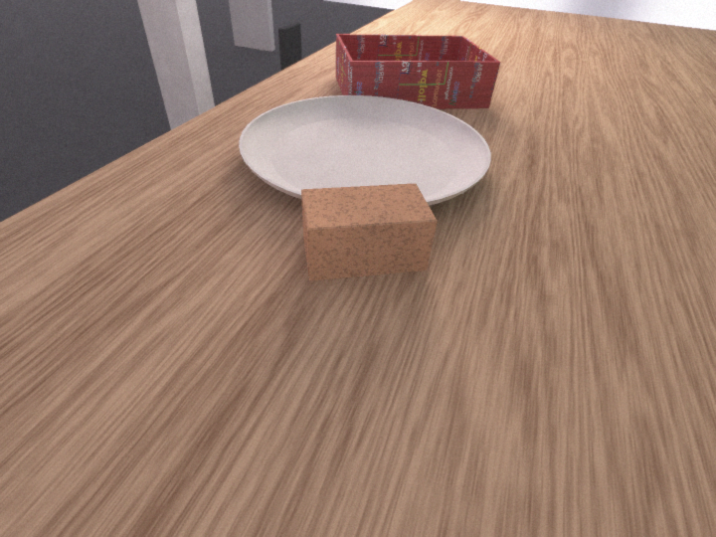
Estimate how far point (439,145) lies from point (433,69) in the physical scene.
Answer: 0.11 metres
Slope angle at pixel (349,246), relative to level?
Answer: 90°
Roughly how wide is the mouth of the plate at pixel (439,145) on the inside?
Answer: 0.21 metres
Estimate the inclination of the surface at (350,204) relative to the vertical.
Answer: 90°
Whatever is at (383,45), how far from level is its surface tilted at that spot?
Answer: 90°
